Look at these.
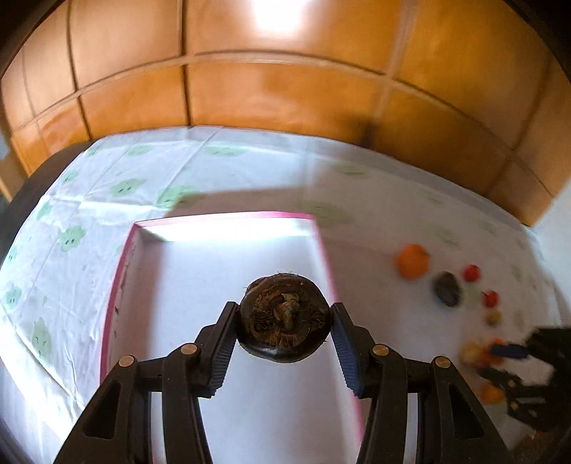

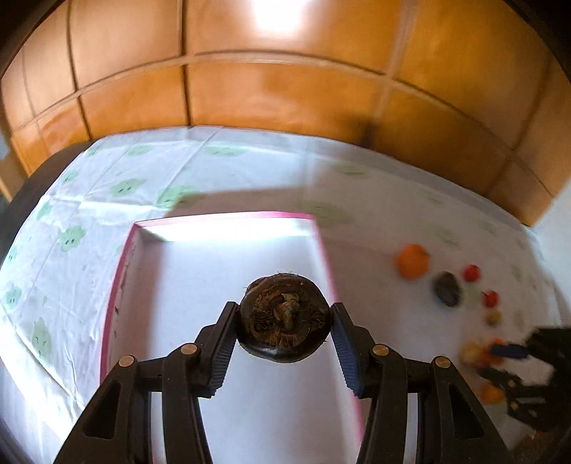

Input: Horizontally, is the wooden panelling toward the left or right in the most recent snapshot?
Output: left
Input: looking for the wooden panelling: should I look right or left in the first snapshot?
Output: left
